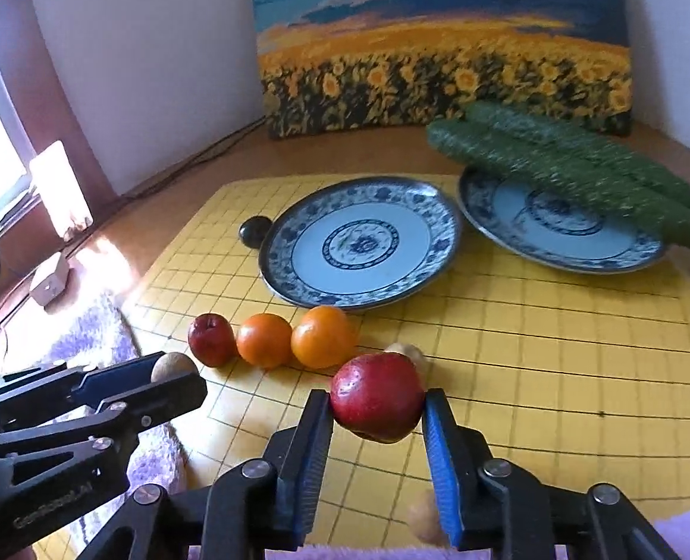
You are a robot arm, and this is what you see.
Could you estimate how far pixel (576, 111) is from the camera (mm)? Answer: 346 millimeters
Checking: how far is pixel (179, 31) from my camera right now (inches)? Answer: 16.7 inches
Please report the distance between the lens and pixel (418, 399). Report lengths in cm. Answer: 10.6 centimeters
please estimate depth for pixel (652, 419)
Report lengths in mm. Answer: 127 millimeters
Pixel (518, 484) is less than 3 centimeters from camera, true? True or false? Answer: false
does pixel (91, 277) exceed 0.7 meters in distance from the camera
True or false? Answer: false
